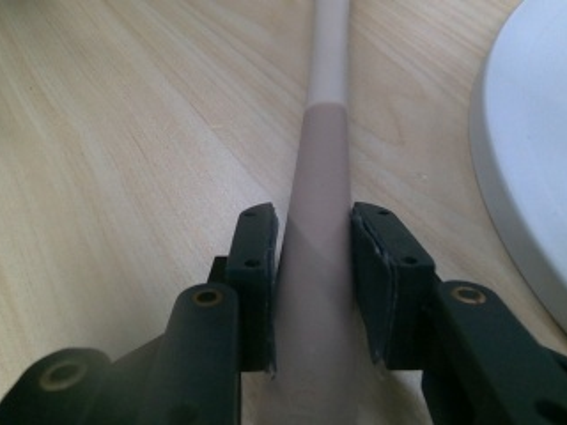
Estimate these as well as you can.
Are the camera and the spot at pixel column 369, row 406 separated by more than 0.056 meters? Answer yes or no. yes
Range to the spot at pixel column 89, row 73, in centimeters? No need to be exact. Its depth is about 16 centimeters.
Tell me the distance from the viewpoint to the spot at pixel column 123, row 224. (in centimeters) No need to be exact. Roughly 13 centimeters from the viewpoint.
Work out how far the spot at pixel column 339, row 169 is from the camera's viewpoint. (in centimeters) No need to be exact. Looks like 10 centimeters.
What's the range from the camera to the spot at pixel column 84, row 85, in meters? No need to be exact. 0.16 meters.
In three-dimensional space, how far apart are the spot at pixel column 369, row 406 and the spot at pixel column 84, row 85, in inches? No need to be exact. Around 6 inches, point to point.
